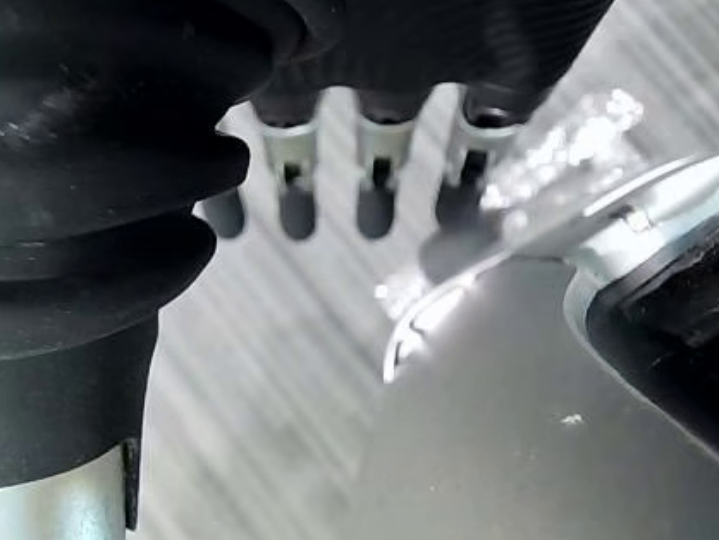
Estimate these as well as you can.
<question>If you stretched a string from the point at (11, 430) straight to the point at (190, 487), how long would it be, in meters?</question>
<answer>approximately 0.67 m</answer>
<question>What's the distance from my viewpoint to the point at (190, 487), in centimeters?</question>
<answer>approximately 65 cm</answer>
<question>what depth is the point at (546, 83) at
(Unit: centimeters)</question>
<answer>approximately 12 cm</answer>
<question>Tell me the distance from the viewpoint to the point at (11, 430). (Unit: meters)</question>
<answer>approximately 0.06 m</answer>
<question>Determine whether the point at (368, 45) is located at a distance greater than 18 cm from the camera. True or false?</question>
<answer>false</answer>
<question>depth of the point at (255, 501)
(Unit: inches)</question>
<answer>approximately 25 in</answer>
